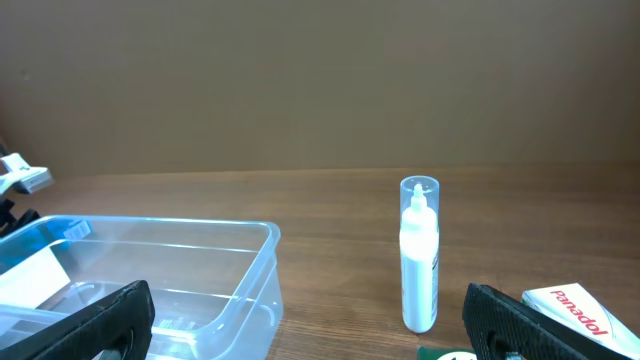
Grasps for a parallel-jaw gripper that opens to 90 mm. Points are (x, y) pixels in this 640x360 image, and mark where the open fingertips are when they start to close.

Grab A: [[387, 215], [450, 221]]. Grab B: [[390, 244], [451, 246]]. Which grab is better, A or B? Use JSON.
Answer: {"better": "A", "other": "misses"}

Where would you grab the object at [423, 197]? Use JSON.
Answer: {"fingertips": [[392, 220], [446, 221]]}

